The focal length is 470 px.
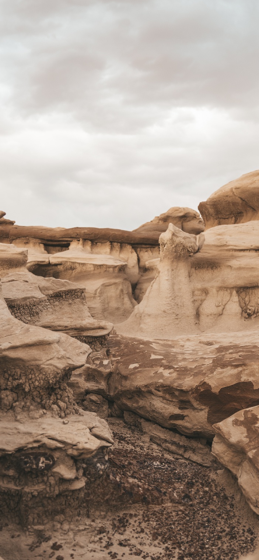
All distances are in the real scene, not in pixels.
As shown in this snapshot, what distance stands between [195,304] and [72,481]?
6202 millimetres

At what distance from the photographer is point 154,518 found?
410 centimetres

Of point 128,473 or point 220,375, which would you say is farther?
point 220,375

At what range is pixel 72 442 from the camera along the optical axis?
3.88 metres

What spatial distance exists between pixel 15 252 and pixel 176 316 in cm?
375

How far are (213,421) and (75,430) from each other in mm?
2235

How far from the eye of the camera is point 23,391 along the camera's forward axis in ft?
13.8

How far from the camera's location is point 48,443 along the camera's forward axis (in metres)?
3.83

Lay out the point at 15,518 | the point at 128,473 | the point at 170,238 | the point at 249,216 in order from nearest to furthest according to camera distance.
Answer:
1. the point at 15,518
2. the point at 128,473
3. the point at 170,238
4. the point at 249,216

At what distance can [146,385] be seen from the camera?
600 centimetres

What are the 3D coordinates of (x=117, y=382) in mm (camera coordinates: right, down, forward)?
(-166, 1413, 6323)

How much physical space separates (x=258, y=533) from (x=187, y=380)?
2086 mm

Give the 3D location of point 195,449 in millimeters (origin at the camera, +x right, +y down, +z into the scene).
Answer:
(823, 2124, 5737)

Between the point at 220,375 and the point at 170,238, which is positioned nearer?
the point at 220,375

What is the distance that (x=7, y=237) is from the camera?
44.2ft

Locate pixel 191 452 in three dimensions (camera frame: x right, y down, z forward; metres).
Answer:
(0.77, 2.15, 5.69)

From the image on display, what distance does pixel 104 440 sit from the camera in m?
4.20

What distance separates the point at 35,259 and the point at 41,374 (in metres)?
8.30

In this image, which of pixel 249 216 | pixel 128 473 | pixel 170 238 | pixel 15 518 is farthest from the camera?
pixel 249 216

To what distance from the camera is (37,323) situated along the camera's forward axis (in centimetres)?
606

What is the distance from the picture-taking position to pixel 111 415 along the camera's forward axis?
646 cm

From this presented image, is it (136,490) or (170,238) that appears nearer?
(136,490)

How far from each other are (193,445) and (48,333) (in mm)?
2690
